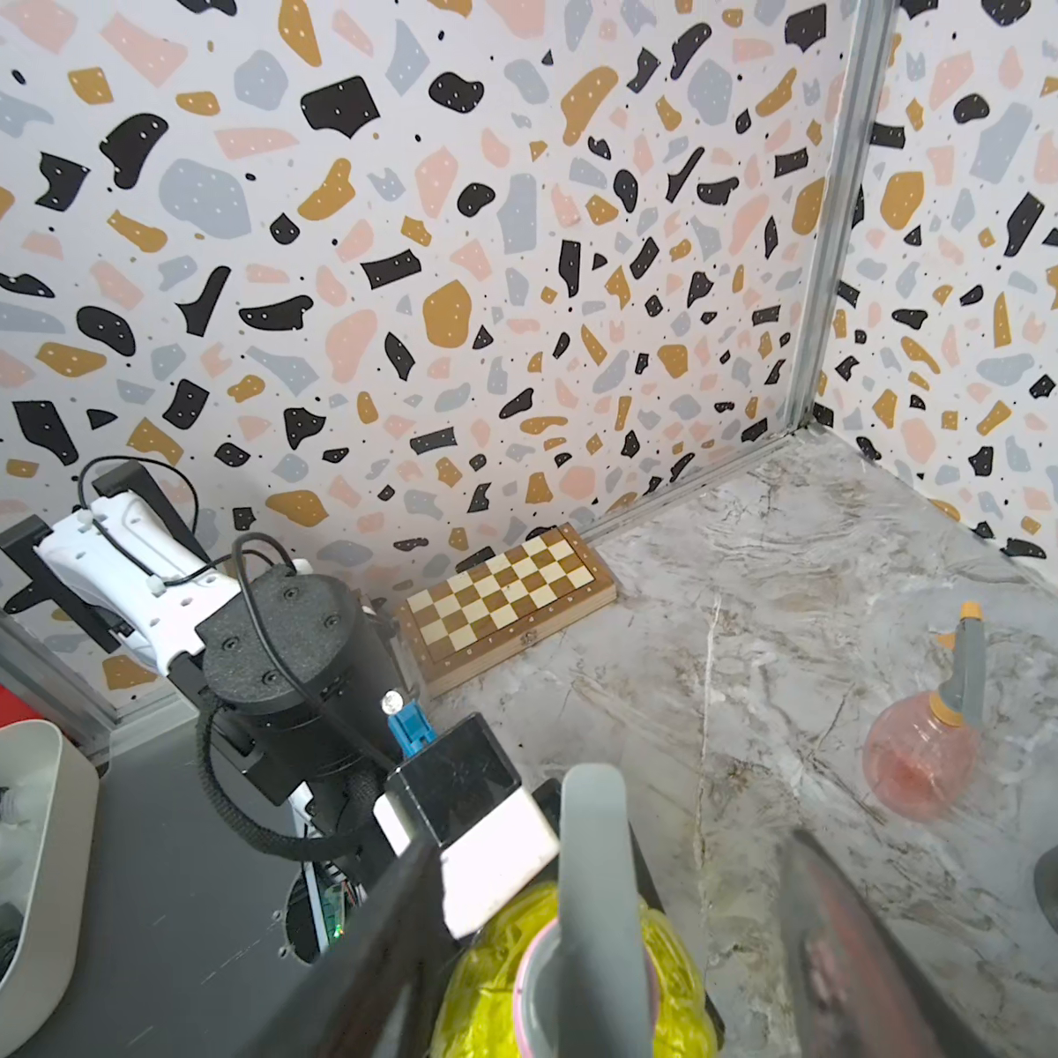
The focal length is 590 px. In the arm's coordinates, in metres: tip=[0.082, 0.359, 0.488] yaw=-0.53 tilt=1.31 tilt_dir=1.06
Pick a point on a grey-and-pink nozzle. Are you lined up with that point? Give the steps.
Grey-and-pink nozzle: at (595, 879)
Where the gripper would land, going straight down: (620, 894)
Gap right in the image ≈ -0.005 m
Gap up in the image ≈ 0.002 m
Image right, in the arm's axes = (cos(yaw), sin(yaw)) = (cos(-0.53), sin(-0.53)) = (0.863, -0.506)
Image up, in the arm's axes = (-sin(yaw), cos(yaw)) = (0.506, 0.863)
Move = gap right * image right + gap up * image up = -0.005 * (0.863, -0.506) + 0.002 * (0.506, 0.863) = (-0.003, 0.004) m
Target = tip + move = (0.082, 0.359) + (-0.003, 0.004) = (0.079, 0.363) m
Length of the move = sqrt((-0.003)^2 + 0.004^2) = 0.005 m
Lined up (within 0.02 m)? 0.005 < 0.02, so yes
